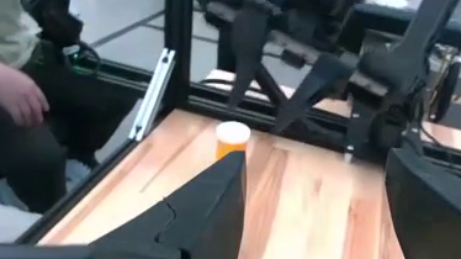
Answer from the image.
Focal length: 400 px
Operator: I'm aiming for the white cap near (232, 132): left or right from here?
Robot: left
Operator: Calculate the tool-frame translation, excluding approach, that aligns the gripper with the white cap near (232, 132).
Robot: left 7.8 cm / down 18.1 cm
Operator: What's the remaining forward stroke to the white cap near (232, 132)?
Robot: 40.2 cm
